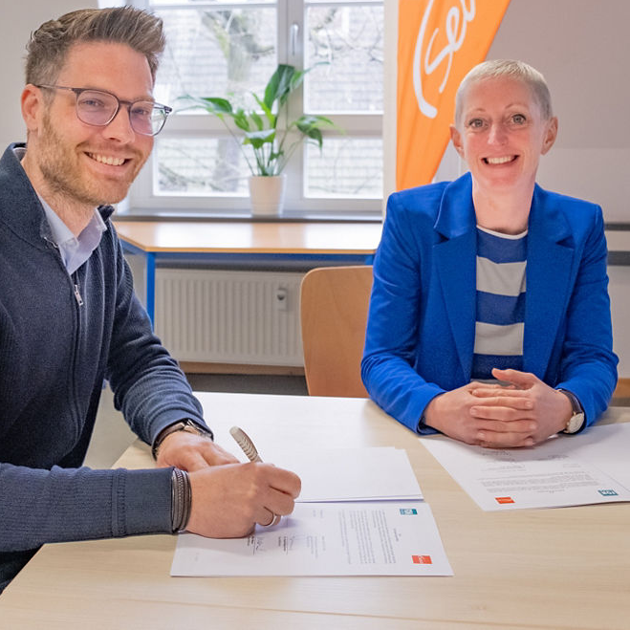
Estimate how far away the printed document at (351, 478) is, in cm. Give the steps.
Edges: (265, 459), (408, 457)
True size: about 18.5 cm
Size in the image = sqrt((408 - 265)^2 + (459 - 457)^2) = 143 px
Focal length: about 870 px
Depth = focal length * true size / size in the image = 870 * 18.5 / 143 = 112.6 cm
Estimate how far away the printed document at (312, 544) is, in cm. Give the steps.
Edges: (175, 542), (443, 542)
True size: about 28.6 cm
Size in the image = 443 - 175 = 268 px
Depth = focal length * true size / size in the image = 870 * 28.6 / 268 = 92.8 cm
